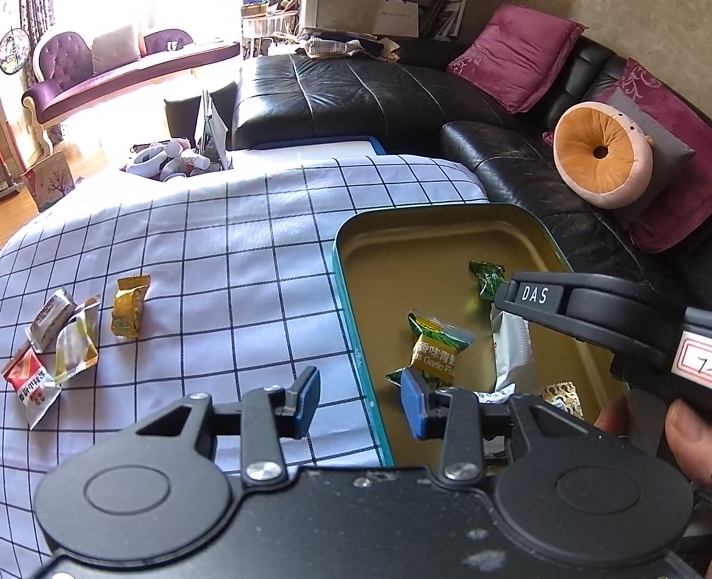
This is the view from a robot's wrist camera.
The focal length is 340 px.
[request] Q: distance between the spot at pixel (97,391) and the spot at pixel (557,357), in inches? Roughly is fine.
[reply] 15
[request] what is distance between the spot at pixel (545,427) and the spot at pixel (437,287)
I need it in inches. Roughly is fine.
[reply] 8
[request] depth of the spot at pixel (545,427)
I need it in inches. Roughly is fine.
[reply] 3
